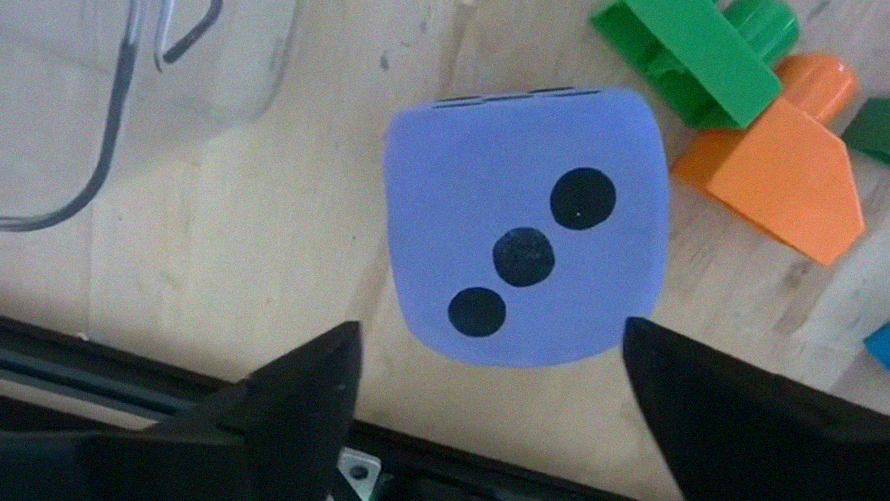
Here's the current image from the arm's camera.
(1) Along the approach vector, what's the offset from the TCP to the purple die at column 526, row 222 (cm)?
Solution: about 1.7 cm
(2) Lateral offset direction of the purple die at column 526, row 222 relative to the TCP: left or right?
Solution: right
